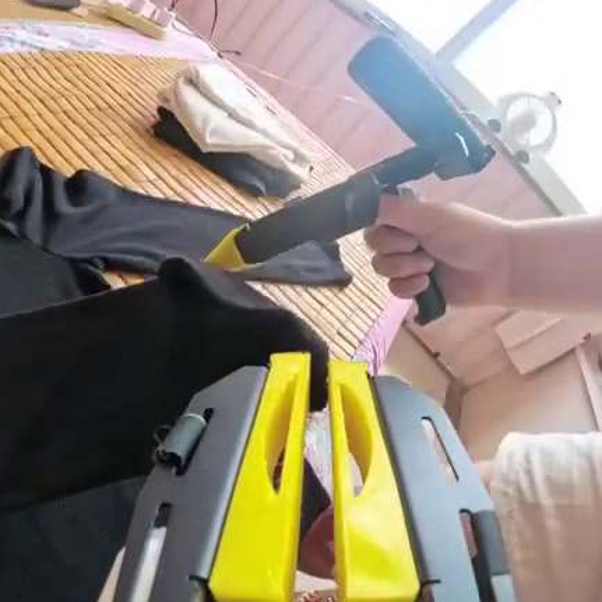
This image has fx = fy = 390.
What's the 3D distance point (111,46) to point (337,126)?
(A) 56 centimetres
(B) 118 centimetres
B
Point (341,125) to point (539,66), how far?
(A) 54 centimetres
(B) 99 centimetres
B
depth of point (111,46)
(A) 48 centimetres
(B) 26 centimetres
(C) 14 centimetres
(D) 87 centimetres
D
